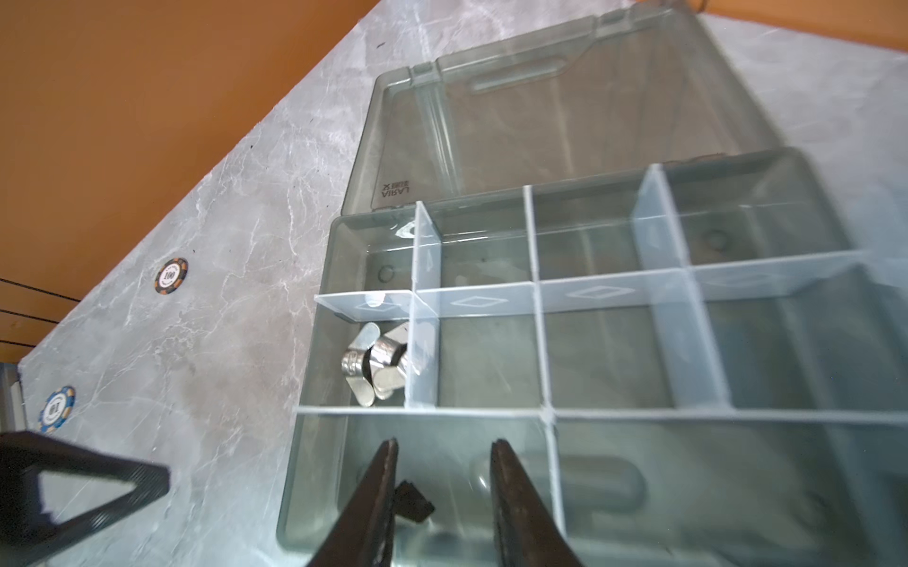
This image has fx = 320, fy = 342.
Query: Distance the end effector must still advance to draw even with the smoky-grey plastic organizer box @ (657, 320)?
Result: 102 mm
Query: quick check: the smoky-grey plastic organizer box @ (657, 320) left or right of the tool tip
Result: right
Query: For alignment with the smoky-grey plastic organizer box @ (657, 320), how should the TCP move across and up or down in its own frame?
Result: right by 135 mm / down by 25 mm
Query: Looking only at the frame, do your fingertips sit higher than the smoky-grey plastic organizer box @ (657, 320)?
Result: no
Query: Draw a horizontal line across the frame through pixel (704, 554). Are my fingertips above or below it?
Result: above
